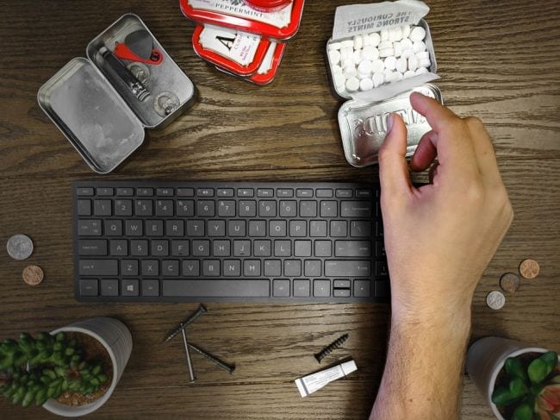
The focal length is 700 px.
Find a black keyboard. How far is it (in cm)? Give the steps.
Location: (227, 242)
Edge pixels: (75, 240), (382, 245)
Apparent size = sqrt((382 - 75)^2 + (245 - 240)^2) = 307 px
Physical size ≈ 27.9 cm
Depth = focal length * physical size / apparent size = 700 * 27.9 / 307 = 63.6 cm
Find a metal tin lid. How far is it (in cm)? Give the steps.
Location: (91, 115)
Edge pixels: (57, 72), (125, 158)
Apparent size = sqrt((125 - 57)^2 + (158 - 72)^2) = 110 px
Physical size ≈ 9.9 cm
Depth = focal length * physical size / apparent size = 700 * 9.9 / 110 = 63.0 cm
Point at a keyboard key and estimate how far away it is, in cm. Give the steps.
Location: (217, 288)
Edge pixels: (162, 288), (270, 288)
Apparent size = 270 - 162 = 108 px
Physical size ≈ 9.8 cm
Depth = focal length * physical size / apparent size = 700 * 9.8 / 108 = 63.5 cm
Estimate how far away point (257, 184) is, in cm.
63.3
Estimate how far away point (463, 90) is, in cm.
64.6
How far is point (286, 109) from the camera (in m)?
0.648
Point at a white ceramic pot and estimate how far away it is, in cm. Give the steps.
Location: (115, 350)
Edge pixels: (72, 416), (115, 318)
Apparent size = sqrt((115 - 72)^2 + (416 - 318)^2) = 107 px
Physical size ≈ 9.3 cm
Depth = focal length * physical size / apparent size = 700 * 9.3 / 107 = 60.8 cm
